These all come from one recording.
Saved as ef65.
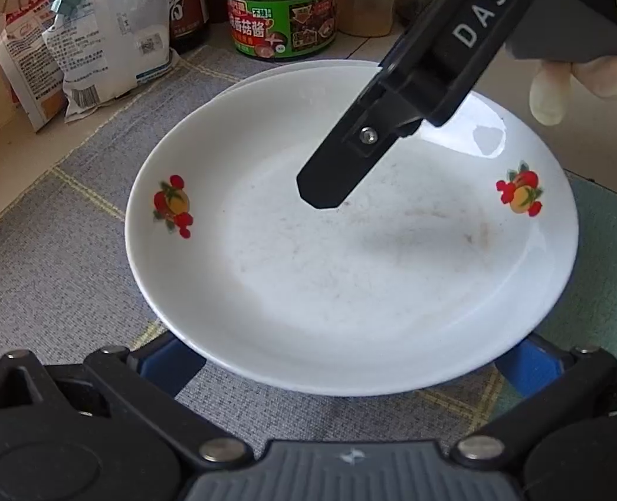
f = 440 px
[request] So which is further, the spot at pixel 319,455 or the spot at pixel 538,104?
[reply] the spot at pixel 538,104
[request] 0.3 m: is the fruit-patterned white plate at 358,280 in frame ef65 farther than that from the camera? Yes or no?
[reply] no
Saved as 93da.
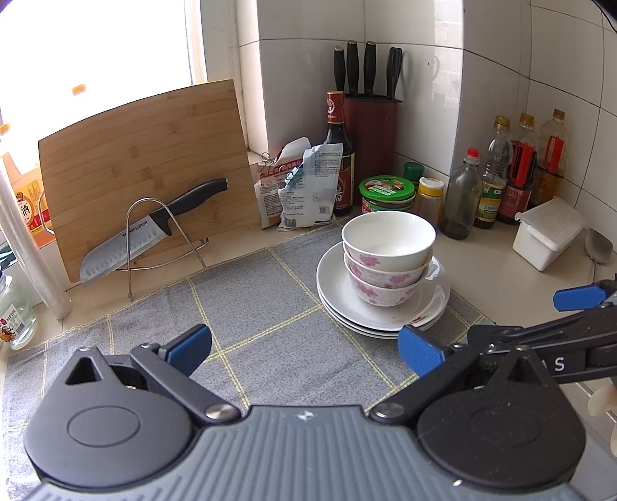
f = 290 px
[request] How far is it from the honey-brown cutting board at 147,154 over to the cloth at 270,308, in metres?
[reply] Estimated: 0.303 m.
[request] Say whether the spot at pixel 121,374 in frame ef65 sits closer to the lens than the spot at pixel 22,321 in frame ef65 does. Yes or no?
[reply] yes
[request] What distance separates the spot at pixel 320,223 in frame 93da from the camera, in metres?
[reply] I'd estimate 0.534 m.
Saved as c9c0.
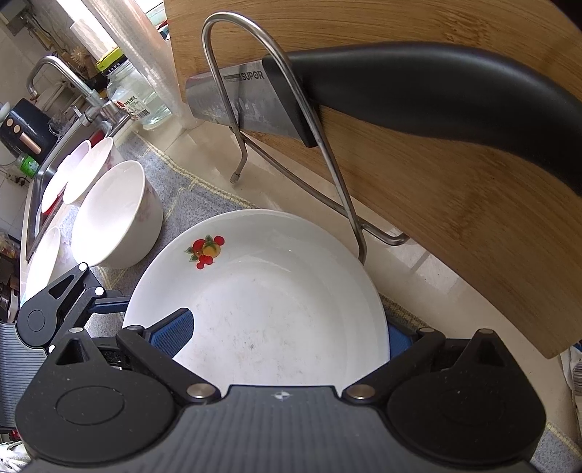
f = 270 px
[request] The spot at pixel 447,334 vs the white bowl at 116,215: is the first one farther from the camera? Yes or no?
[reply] no
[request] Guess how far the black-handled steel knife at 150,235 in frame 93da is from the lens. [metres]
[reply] Approximately 0.401 m.
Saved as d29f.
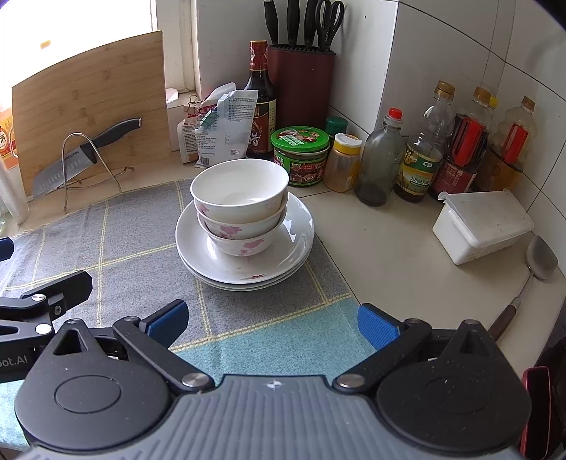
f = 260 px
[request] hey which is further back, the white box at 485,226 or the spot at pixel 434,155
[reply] It would be the spot at pixel 434,155.
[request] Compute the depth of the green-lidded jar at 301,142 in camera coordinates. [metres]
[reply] Looks like 0.424 m.
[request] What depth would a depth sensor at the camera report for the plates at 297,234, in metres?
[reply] 0.346 m.
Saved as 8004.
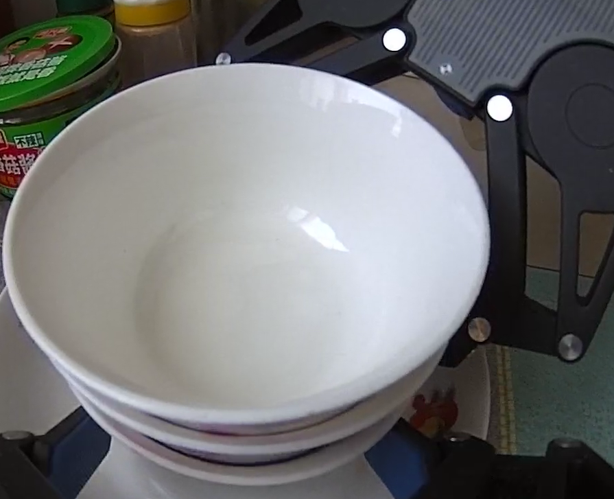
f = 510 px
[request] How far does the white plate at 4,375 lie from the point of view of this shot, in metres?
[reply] I'd say 0.153 m.
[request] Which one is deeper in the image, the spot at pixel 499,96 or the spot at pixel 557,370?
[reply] I think the spot at pixel 557,370.
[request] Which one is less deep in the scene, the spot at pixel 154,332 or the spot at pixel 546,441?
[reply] The nearer one is the spot at pixel 154,332.
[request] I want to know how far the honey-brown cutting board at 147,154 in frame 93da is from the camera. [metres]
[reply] Around 0.375 m.
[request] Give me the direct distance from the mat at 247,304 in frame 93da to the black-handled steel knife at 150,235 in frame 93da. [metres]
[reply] Best guess: 0.188 m.
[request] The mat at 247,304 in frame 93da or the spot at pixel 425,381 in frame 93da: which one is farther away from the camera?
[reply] The mat at 247,304 in frame 93da, by depth.
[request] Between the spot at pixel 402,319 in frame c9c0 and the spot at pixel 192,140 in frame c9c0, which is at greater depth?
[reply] The spot at pixel 192,140 in frame c9c0 is further away.
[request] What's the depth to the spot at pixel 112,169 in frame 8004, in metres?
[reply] Its depth is about 0.133 m.
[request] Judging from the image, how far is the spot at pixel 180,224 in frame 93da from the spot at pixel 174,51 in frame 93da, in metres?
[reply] About 0.426 m apart.
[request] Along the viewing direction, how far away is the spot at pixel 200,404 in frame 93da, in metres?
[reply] Somewhere near 0.060 m.
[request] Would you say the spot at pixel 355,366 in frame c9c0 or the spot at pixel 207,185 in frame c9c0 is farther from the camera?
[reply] The spot at pixel 207,185 in frame c9c0 is more distant.
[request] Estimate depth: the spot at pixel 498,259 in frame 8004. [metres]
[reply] I'd estimate 0.136 m.
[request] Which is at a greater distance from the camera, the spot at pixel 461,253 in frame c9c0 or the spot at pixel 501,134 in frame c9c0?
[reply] The spot at pixel 461,253 in frame c9c0 sits farther back.
